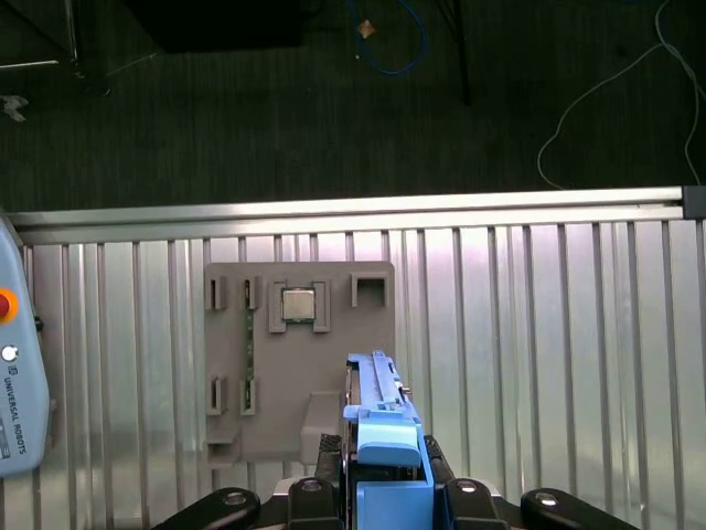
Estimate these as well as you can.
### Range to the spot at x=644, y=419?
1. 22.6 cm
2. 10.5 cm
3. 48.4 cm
3

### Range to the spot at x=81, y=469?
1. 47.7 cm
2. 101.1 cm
1

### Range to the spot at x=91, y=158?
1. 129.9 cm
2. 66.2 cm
1

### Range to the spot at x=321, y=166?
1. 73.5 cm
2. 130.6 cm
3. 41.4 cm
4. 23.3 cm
2

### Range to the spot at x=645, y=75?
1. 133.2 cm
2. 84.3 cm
1

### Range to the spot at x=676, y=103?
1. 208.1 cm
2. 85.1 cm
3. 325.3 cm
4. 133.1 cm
4

